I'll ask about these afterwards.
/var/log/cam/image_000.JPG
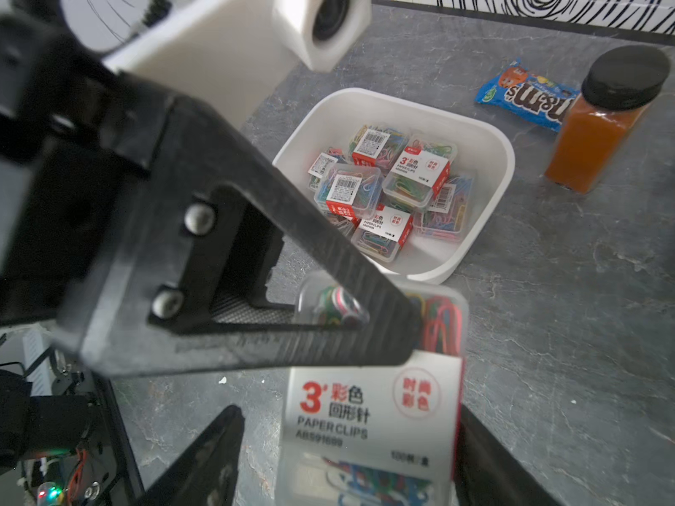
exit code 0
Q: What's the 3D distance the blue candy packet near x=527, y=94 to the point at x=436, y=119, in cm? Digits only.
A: 11.2
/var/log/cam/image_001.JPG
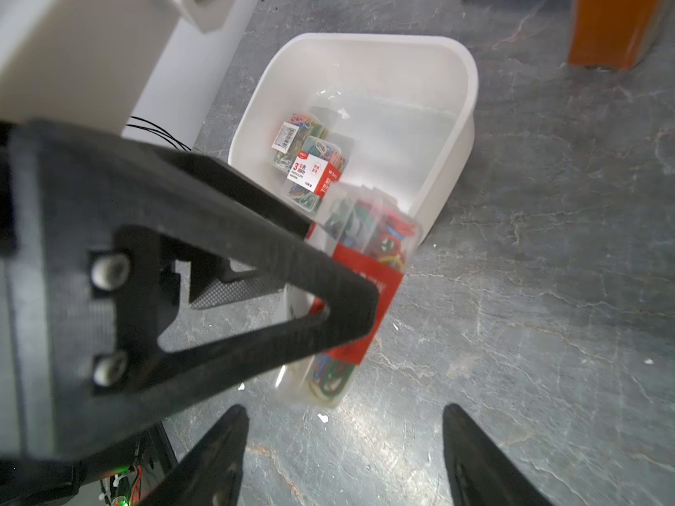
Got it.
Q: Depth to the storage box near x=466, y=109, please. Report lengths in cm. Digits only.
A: 17.5
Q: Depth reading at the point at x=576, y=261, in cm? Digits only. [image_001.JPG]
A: 17.9
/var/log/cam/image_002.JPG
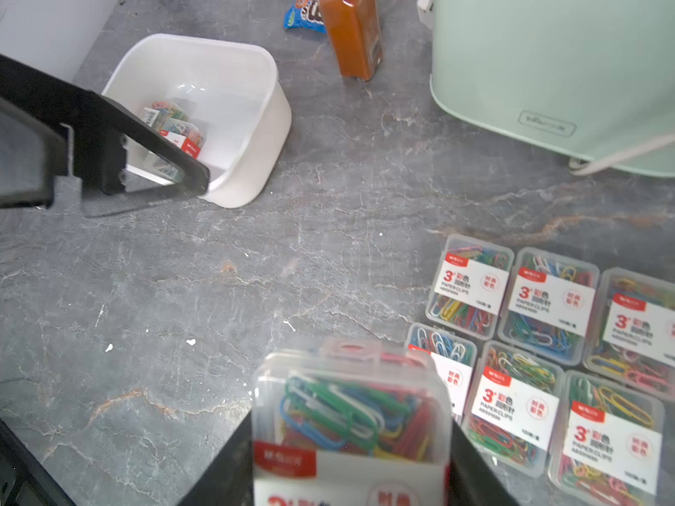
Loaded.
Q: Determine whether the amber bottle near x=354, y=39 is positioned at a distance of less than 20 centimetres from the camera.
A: No.
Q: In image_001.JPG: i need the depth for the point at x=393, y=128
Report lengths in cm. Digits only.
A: 28.0
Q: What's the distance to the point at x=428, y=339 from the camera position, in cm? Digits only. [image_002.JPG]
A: 22.1
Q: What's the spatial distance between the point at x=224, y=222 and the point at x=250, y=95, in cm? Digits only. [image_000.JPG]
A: 5.7
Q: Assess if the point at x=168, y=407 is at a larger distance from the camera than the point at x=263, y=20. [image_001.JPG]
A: No.
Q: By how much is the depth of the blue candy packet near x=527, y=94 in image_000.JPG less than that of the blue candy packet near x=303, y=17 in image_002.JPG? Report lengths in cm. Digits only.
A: 6.0
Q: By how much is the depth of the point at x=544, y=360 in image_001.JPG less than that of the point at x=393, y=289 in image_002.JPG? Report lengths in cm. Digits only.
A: 8.2
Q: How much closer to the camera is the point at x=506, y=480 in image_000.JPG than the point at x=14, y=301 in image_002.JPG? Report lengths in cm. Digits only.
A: 35.3
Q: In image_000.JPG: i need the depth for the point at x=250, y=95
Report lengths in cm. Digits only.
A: 10.7
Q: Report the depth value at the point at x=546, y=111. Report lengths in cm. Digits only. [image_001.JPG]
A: 20.8
